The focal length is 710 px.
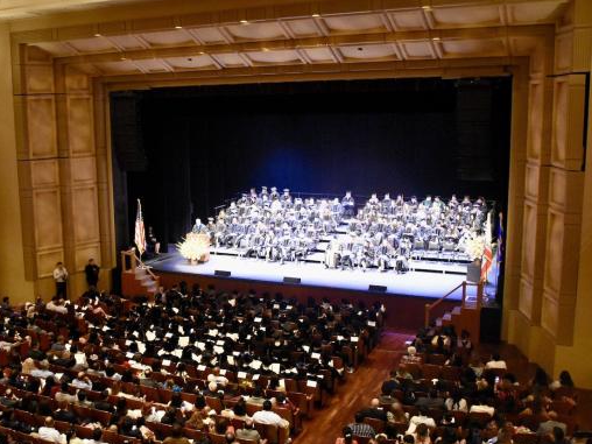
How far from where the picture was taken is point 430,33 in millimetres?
14035

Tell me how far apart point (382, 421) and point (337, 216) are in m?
12.2

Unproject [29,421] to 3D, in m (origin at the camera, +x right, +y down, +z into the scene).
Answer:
(-3.60, 2.69, 9.31)

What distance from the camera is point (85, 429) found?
8731mm

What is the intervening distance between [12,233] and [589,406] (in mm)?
14006

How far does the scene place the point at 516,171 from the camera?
592 inches

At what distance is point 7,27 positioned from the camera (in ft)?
56.6

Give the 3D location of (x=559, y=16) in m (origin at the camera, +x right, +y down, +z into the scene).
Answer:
(4.61, -3.59, 12.74)

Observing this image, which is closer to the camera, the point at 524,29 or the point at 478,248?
the point at 524,29

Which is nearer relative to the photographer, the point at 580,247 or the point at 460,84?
the point at 580,247

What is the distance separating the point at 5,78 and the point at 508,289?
13.1 m

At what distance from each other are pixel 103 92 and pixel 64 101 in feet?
4.02

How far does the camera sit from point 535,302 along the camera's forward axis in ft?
44.5

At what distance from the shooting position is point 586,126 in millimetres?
11969

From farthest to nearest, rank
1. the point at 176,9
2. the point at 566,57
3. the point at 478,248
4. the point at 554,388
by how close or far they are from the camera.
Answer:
1. the point at 478,248
2. the point at 176,9
3. the point at 566,57
4. the point at 554,388

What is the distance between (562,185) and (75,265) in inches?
492

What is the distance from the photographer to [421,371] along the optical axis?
38.1 ft

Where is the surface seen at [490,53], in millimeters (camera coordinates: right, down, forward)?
(3907, -3408, 14590)

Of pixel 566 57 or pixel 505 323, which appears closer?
pixel 566 57

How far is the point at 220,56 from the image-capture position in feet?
54.2

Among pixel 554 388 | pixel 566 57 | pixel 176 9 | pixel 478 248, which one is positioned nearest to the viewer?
pixel 554 388

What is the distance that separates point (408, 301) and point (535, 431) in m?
6.99

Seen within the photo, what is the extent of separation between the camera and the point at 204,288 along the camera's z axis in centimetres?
1856
